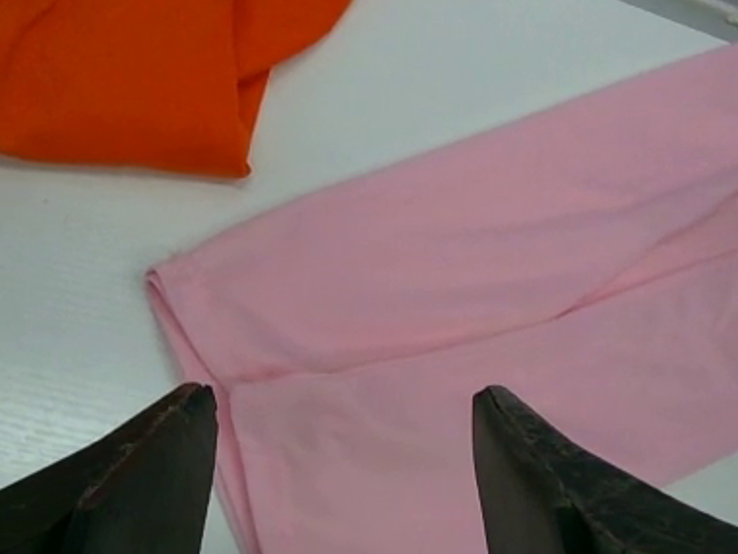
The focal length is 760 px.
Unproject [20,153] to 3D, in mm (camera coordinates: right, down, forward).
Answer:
(-164, -58, 360)

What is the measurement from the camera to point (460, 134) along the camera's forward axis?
44.6 centimetres

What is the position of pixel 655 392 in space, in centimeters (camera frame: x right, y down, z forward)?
(16.4, 6.6, 42.9)

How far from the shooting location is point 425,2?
46.8cm

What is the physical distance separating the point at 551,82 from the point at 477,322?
16.8 cm

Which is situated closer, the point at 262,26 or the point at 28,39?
the point at 28,39

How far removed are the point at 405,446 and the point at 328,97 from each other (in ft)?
0.645

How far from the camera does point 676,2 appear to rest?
0.534m

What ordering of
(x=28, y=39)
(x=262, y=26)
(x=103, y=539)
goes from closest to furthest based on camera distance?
(x=103, y=539), (x=28, y=39), (x=262, y=26)

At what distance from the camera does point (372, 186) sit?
419 mm

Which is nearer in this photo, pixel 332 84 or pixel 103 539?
pixel 103 539

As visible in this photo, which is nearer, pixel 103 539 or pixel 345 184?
pixel 103 539

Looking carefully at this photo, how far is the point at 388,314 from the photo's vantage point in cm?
39.9

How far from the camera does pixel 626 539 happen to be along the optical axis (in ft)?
0.232

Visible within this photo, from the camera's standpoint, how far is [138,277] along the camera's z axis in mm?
370

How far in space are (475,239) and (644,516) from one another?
1.155 feet

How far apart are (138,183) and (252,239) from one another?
0.063 meters

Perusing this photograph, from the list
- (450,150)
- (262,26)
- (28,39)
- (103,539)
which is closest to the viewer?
(103,539)

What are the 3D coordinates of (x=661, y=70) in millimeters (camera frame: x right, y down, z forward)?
(193, -136, 503)

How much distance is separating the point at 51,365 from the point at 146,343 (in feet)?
0.141

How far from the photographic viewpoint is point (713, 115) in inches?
19.76

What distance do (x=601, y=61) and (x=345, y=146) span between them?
189mm

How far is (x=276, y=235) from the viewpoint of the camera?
0.395 m
